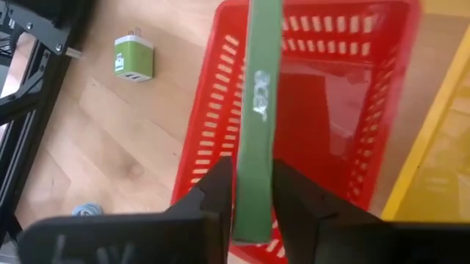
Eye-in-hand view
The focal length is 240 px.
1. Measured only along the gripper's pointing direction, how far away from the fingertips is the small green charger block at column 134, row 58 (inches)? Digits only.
6.2
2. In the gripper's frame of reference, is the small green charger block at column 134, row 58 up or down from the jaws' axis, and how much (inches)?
1.6 up
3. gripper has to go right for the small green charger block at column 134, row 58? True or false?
false
